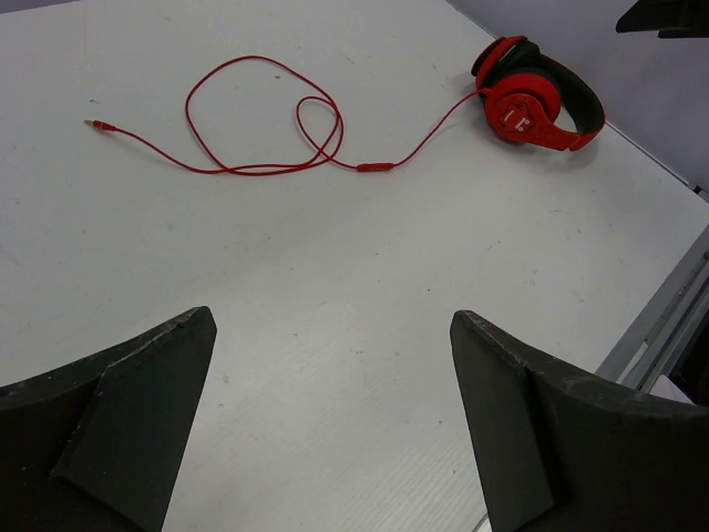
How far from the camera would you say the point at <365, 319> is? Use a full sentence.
From the lens, the point at <365, 319> is about 389 millimetres away.

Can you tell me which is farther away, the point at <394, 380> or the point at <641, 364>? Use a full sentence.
Of the point at <394, 380> and the point at <641, 364>, the more remote from the camera is the point at <641, 364>.

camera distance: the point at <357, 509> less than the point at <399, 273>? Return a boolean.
True

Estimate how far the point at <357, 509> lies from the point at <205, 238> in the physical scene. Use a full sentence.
Going straight from the point at <205, 238> to the point at <357, 509> covers 256 millimetres.

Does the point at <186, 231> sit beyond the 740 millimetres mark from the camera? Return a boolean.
False

